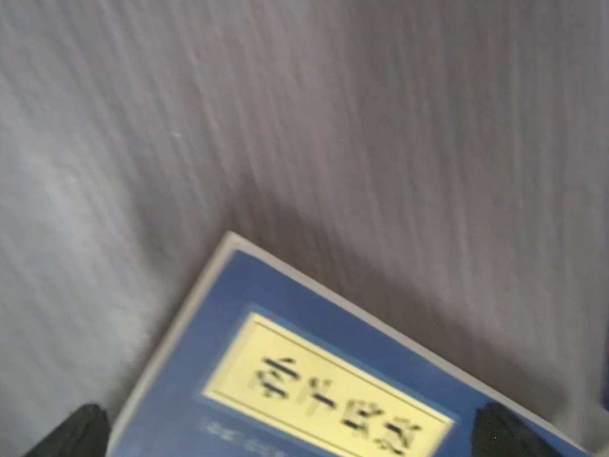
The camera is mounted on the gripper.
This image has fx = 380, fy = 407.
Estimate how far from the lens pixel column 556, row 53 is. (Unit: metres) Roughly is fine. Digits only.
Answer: 0.14
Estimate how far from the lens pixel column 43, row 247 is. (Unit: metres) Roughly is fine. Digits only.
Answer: 0.12
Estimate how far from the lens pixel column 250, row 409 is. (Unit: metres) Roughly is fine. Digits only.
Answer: 0.13
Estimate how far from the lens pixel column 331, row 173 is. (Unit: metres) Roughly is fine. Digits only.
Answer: 0.13
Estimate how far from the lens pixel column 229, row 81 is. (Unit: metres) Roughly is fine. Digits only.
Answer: 0.11
